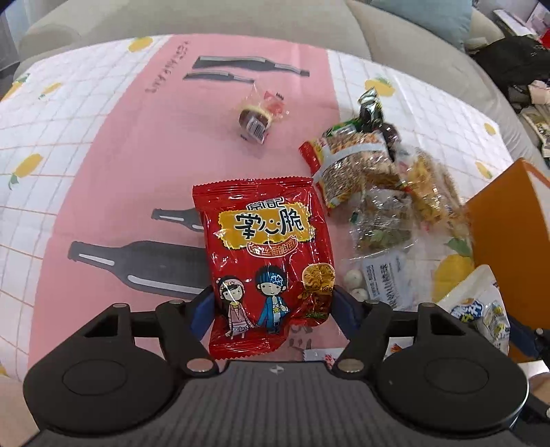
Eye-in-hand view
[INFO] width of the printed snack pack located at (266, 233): 6.5 cm
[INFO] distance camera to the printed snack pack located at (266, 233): 13.7 cm
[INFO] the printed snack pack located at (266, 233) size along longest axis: 9.7 cm
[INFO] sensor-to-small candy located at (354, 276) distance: 19.6 cm
